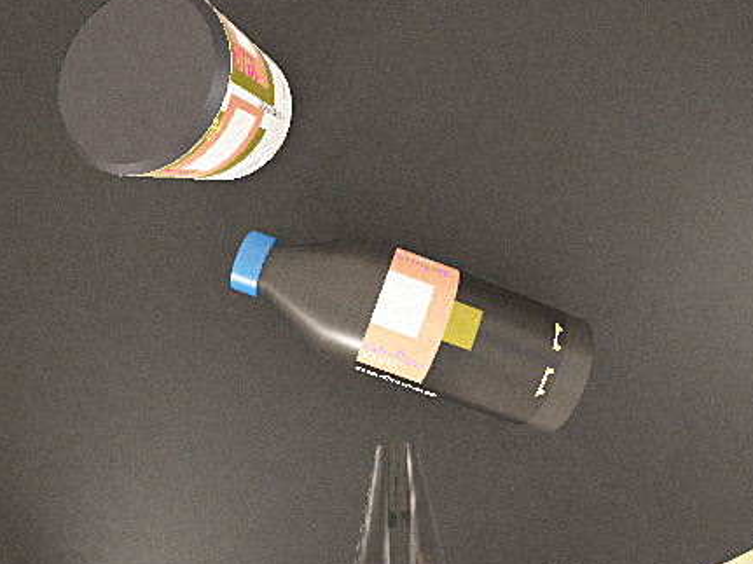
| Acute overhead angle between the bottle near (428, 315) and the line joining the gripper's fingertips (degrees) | 22° |
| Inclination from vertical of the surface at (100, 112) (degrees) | 90° |
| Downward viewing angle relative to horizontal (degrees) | 80° |
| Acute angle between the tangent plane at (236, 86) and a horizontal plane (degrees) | 90° |
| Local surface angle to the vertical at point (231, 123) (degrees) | 0° |
